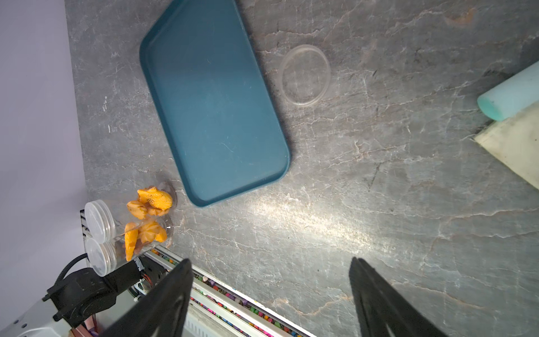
If this photo were flipped horizontally, left to right, would the lid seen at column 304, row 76 be on the right or left side of the jar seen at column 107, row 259?
1) left 2) right
-> 1
Select false or true: the jar is to the left of the lid.
1) false 2) true
-> 2
If this photo were rotated 180 degrees, which would then sit nearer the top edge, the jar or the lid?
1) the lid 2) the jar
-> 2
